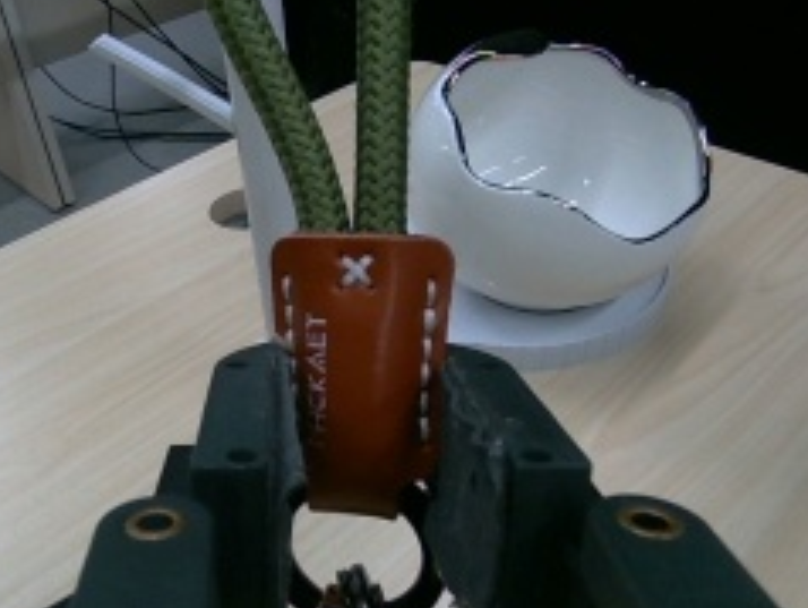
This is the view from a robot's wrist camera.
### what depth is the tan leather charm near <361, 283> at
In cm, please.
8.8 cm.

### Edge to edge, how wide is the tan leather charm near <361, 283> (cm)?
1.8 cm.

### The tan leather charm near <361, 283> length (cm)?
3.5 cm.

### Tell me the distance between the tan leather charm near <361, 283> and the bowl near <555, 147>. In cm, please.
33.8 cm.

